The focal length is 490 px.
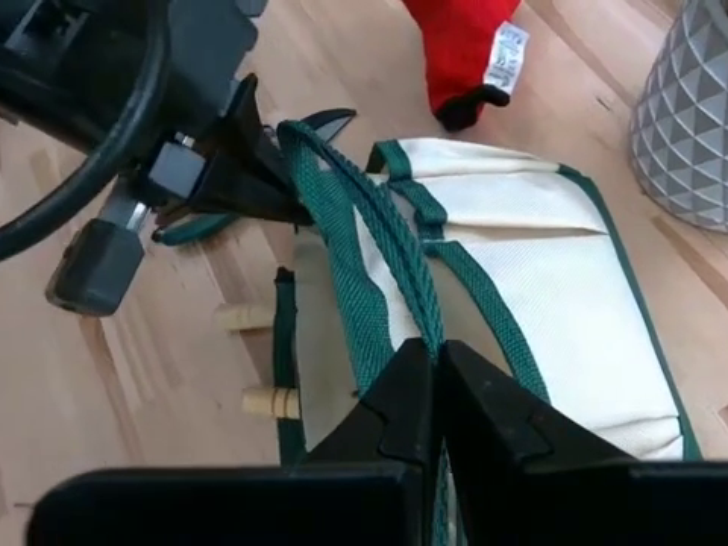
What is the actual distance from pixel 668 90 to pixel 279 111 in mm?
274

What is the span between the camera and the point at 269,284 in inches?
13.65

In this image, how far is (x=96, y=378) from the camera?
349 millimetres

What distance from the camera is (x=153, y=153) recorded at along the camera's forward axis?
199mm

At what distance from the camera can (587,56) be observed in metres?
0.357

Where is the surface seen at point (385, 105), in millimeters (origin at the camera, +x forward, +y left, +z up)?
(380, -18, 129)

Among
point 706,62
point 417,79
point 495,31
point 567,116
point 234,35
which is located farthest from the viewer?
point 417,79

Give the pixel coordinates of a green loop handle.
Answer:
[357,251]

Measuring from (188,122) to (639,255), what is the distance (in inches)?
10.55

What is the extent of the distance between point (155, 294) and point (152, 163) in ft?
0.613

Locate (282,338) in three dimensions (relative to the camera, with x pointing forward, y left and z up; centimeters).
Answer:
(31.7, 5.1, -4.2)

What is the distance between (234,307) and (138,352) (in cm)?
7.4

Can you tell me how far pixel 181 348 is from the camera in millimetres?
344

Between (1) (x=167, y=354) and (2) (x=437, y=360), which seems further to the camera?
(1) (x=167, y=354)

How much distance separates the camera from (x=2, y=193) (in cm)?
42.8

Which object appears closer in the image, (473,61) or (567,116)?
(473,61)

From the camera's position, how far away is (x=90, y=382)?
0.349 metres

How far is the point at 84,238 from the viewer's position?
18.9cm
